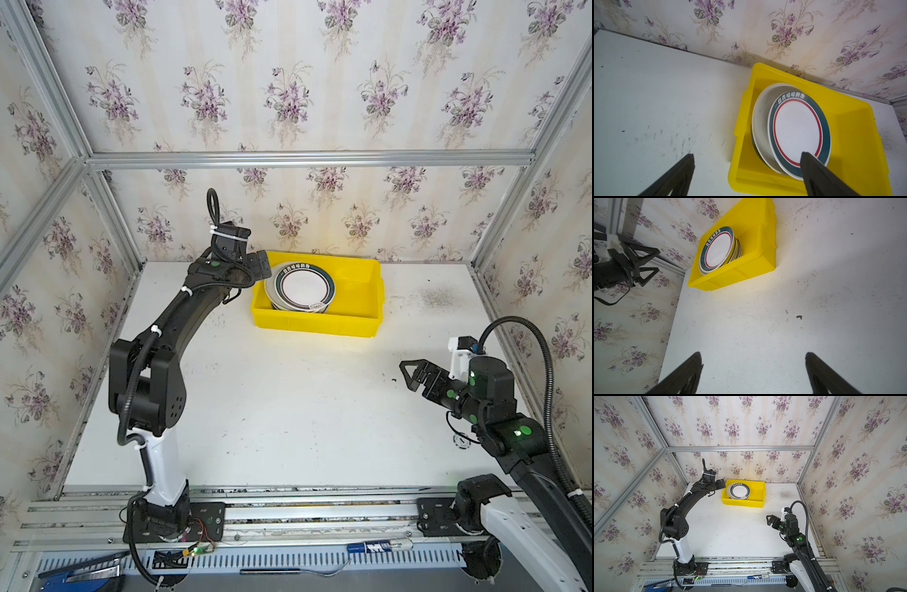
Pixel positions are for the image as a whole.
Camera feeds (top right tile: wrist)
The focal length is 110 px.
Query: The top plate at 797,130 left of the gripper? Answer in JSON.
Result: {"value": false}
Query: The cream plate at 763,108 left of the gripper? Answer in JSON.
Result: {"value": false}
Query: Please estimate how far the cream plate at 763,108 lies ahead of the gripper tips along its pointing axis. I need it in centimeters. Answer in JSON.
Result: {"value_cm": 16}
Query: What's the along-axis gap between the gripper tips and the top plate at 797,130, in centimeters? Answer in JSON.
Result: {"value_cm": 14}
